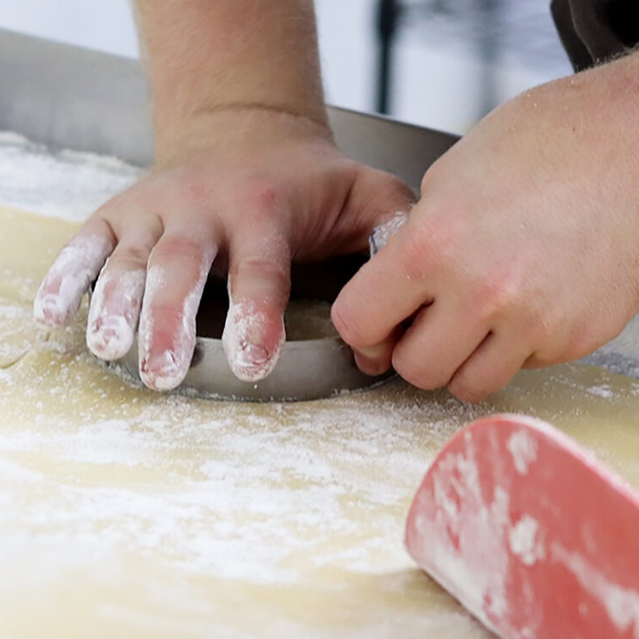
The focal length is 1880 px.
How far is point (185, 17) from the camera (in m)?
0.734
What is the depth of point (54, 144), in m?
0.863
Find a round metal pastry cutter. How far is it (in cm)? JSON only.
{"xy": [294, 359], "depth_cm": 59.4}
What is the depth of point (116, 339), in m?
0.587
